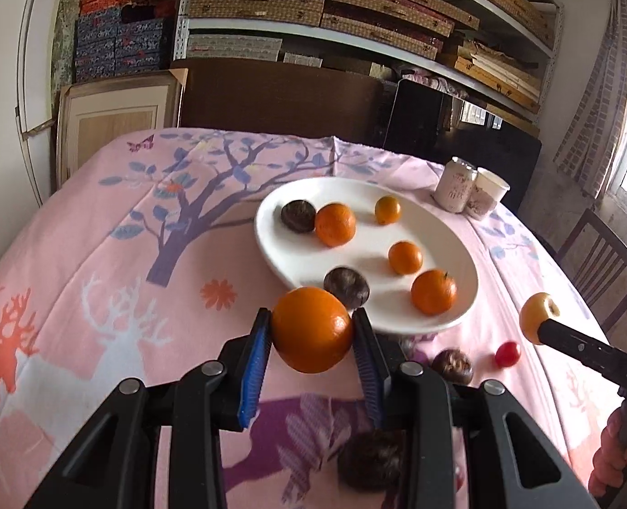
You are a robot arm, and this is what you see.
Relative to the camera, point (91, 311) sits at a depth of 180 millimeters.
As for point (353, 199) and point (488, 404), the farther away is point (353, 199).
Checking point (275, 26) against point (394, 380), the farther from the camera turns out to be point (275, 26).
